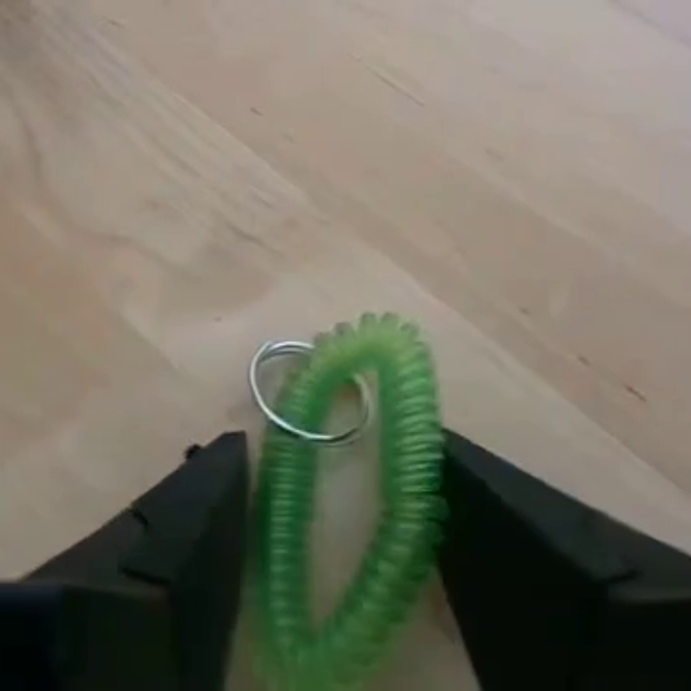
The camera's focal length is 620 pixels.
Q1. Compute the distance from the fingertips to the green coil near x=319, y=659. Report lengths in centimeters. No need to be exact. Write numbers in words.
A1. three centimetres

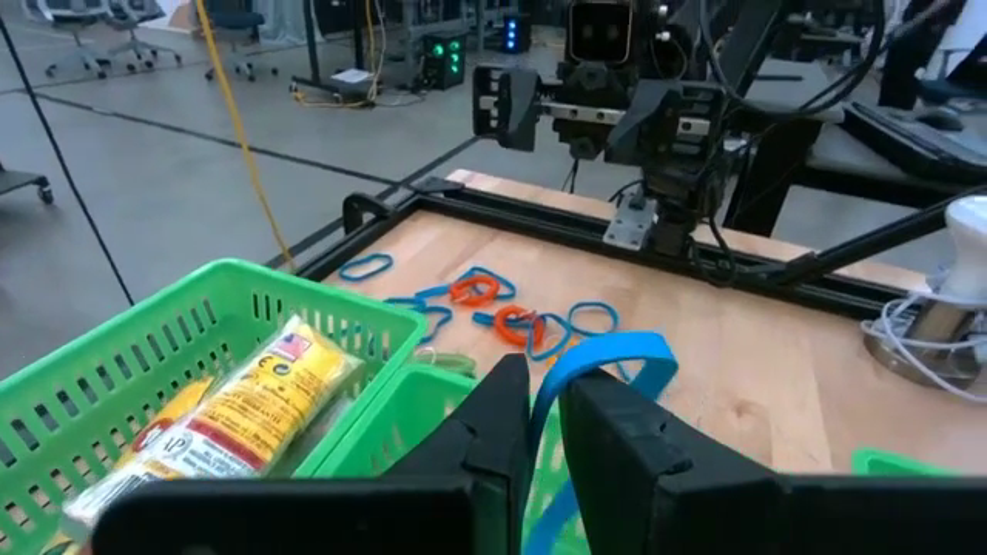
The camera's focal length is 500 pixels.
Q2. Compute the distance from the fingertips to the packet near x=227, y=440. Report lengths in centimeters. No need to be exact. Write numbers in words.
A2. ten centimetres

